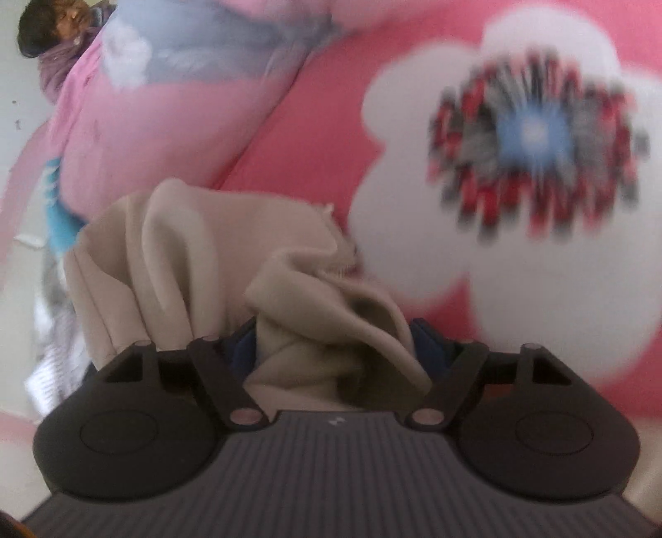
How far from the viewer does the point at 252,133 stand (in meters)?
0.304

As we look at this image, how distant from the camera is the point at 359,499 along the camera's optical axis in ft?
0.119

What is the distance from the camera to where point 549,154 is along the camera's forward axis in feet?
0.414

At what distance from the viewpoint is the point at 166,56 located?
22.1 cm

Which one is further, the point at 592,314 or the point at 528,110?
the point at 528,110

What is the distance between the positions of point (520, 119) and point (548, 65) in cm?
5.3

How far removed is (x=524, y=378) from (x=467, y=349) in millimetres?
24

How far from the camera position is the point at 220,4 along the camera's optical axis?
186 mm

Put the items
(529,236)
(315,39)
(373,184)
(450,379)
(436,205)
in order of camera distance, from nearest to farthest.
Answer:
(450,379), (529,236), (436,205), (373,184), (315,39)

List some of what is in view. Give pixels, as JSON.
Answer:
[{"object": "person", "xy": [54, 37]}, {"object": "beige garment", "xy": [198, 252]}]

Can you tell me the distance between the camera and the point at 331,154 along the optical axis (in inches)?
9.34

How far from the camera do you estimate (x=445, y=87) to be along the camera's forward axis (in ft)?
0.597

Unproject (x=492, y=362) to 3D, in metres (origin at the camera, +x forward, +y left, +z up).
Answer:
(0.081, -0.047, -0.031)

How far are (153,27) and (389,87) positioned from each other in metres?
0.234

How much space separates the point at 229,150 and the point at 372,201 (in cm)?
19.2

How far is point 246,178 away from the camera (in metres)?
0.309

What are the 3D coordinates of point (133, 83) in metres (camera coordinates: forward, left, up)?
(0.236, 0.218, 0.185)

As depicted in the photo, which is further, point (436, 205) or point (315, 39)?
point (315, 39)
